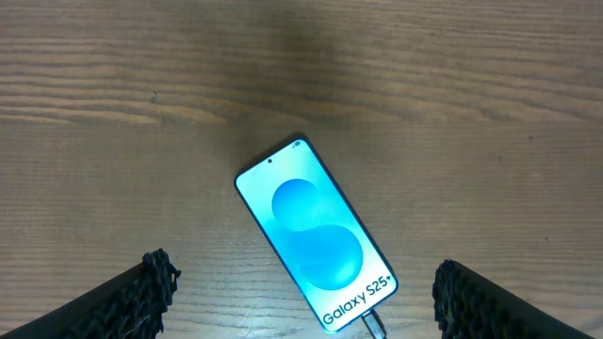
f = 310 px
**Question:** fingers to the phone seen at (332, 258) how far
Give it in millimetres.
**Answer:** About 170 millimetres

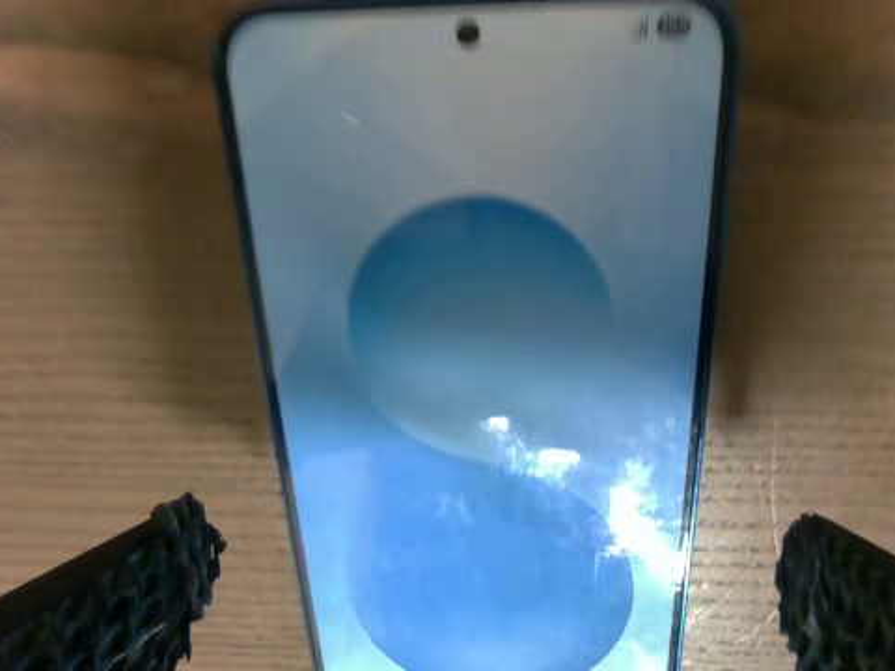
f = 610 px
**Question:** fingers to the phone seen at (476, 142) how far
Give it in millimetres.
**Answer:** About 63 millimetres

